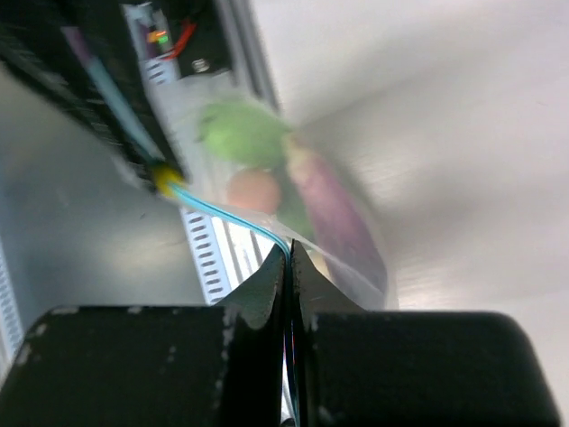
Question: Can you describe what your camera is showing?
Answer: A blurry view past dark gripper fingers shows green, pinkish-brown and purple items in what looks like a translucent container, with a light blue cord, perforated metal strips and a pale surface around them.

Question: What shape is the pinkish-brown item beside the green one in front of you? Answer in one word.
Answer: Round

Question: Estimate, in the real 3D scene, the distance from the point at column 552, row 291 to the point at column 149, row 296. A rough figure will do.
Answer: Roughly 18 in.

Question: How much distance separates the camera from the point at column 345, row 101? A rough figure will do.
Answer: Roughly 15 in.

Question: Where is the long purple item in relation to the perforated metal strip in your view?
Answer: The long purple item is to the right of the perforated metal strip.

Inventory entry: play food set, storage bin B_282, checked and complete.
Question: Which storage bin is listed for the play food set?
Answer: Bin B_282

